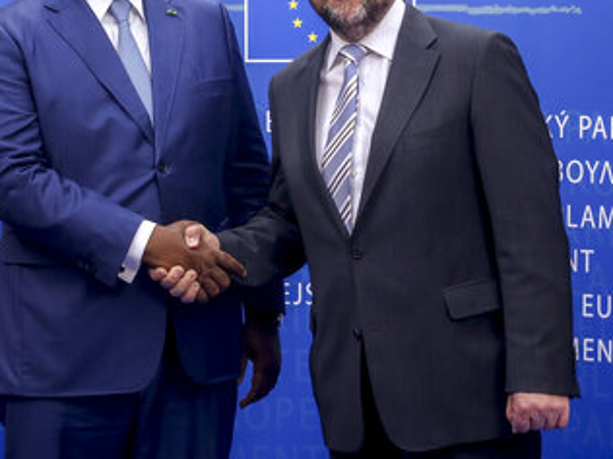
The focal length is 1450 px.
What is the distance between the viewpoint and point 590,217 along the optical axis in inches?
159

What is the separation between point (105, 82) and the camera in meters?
2.93

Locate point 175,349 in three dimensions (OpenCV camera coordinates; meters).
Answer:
(-0.27, 0.25, 2.98)

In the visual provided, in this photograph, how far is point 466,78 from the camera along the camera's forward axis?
2.69 m

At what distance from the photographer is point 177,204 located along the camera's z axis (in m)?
2.97

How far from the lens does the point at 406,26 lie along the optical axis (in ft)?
9.04

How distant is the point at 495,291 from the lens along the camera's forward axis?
270cm

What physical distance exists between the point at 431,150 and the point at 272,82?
0.44m

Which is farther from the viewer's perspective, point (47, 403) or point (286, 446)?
point (286, 446)

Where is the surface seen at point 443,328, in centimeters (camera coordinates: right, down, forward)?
(25, 18, 268)

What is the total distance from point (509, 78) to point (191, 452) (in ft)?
3.39

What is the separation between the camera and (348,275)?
273 cm

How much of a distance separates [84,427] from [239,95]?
80 centimetres

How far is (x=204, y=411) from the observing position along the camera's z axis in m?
3.06

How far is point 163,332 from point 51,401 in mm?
268

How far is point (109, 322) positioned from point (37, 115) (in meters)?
0.44

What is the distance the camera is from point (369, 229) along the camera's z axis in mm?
2702

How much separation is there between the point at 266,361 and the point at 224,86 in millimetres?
617

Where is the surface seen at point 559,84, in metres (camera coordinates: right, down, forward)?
(0.71, -0.41, 4.06)

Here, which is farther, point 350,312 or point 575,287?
point 575,287

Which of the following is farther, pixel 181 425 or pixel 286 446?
pixel 286 446
